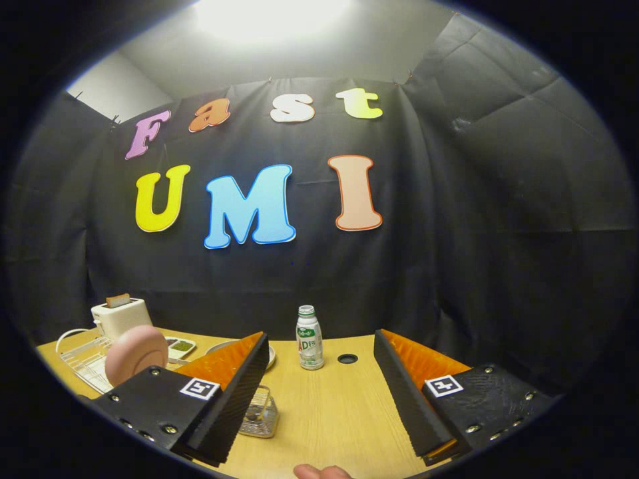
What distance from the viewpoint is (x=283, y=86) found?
760 millimetres

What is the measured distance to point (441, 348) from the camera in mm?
642

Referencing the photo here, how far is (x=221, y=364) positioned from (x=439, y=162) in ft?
2.794

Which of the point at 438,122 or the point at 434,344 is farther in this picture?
the point at 434,344

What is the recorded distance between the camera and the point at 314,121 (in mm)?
731

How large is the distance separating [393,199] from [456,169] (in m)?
0.259

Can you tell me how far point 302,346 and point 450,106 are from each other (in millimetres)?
993

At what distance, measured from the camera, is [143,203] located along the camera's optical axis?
69.5cm

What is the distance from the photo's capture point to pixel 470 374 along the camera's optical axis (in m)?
0.059

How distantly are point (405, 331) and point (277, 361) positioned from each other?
48.4 cm

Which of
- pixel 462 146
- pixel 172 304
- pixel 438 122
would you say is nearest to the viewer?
pixel 462 146

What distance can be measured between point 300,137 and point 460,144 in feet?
1.858

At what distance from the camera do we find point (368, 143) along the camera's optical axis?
2.362 ft

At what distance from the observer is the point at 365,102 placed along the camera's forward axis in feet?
2.445

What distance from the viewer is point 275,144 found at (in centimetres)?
71.8

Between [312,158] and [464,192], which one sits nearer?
[464,192]

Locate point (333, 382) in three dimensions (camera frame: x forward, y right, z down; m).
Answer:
(0.396, 0.031, 0.373)

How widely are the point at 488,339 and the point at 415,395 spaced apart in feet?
2.194

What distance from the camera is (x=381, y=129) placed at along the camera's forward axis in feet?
2.392

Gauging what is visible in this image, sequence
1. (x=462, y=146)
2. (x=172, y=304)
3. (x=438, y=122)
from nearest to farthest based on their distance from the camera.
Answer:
(x=462, y=146) < (x=438, y=122) < (x=172, y=304)

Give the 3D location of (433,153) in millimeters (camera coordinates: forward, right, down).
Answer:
(684, 428, -380)

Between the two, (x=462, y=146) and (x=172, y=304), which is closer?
(x=462, y=146)

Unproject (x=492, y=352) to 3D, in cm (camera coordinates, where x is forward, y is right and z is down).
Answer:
(40.8, 52.3, 38.4)
